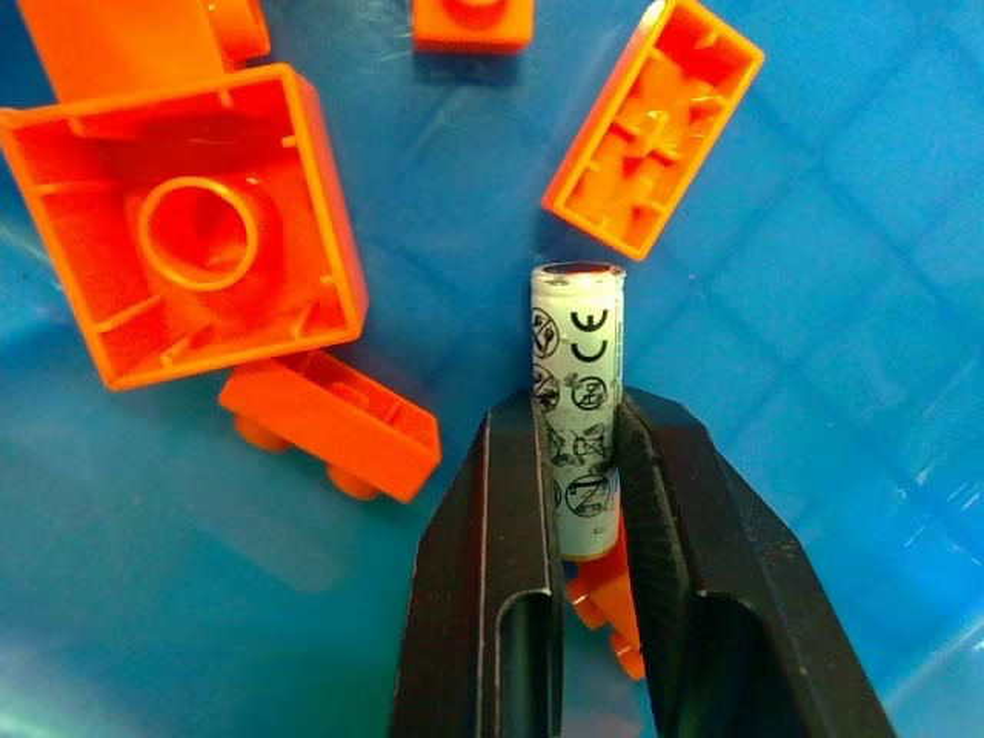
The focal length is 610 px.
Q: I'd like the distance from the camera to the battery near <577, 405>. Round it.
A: 9 cm
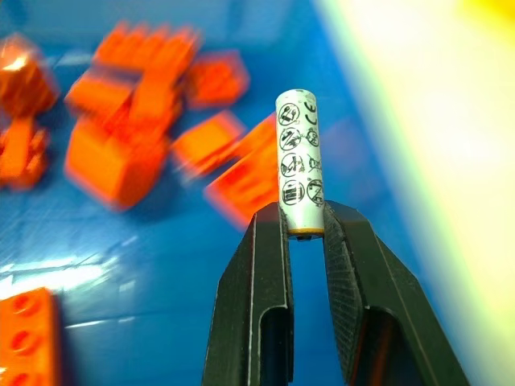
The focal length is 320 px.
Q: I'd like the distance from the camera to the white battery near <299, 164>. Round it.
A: 10 cm
